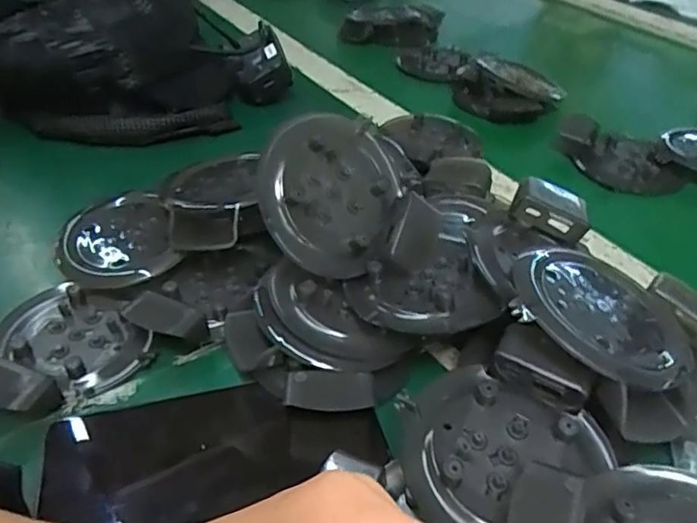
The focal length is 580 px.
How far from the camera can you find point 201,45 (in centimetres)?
52.1

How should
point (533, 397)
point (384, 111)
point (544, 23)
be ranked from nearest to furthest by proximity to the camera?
point (533, 397) < point (384, 111) < point (544, 23)

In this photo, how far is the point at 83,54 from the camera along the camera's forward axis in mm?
467

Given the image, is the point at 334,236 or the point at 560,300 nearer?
the point at 560,300

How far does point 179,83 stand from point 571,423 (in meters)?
0.416

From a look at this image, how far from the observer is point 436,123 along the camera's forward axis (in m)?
0.505

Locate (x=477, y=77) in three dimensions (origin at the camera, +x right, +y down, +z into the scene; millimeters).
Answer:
(123, -176, 556)

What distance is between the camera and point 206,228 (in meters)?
0.350

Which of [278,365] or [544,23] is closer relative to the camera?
[278,365]

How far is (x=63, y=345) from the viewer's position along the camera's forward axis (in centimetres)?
32.1

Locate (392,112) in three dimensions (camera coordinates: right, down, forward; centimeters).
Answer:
(4.0, -13.7, 53.4)

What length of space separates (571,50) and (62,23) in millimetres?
680

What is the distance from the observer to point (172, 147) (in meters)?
0.503

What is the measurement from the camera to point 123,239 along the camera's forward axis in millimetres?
365

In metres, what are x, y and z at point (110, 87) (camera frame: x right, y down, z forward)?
(-0.201, -0.147, 0.485)

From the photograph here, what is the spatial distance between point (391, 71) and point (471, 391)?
0.524 m

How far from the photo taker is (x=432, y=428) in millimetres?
257

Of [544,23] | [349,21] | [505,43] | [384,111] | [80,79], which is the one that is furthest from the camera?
[544,23]

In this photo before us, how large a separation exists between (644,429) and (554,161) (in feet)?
0.995

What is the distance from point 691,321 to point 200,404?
0.865 ft

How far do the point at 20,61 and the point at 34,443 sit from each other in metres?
0.349

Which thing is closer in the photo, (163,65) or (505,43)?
(163,65)

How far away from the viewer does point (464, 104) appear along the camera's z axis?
542mm
